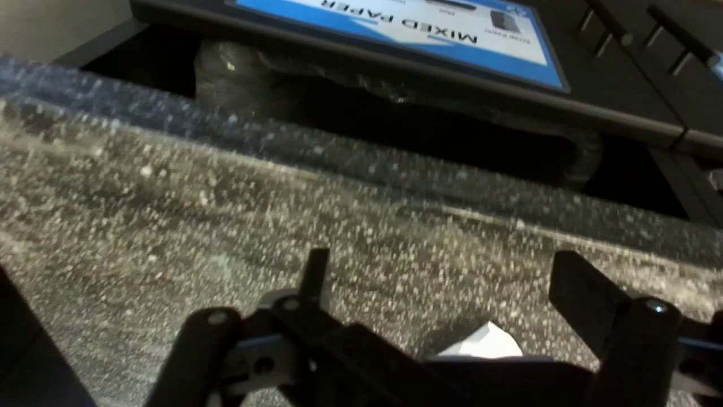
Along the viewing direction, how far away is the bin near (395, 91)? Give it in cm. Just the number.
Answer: 36.4
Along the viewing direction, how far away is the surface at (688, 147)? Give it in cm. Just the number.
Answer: 33.4
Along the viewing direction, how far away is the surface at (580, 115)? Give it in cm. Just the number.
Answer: 33.1
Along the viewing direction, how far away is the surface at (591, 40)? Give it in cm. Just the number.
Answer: 43.8
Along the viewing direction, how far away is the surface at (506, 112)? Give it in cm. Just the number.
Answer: 34.4
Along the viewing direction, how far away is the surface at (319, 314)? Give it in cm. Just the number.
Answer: 11.1
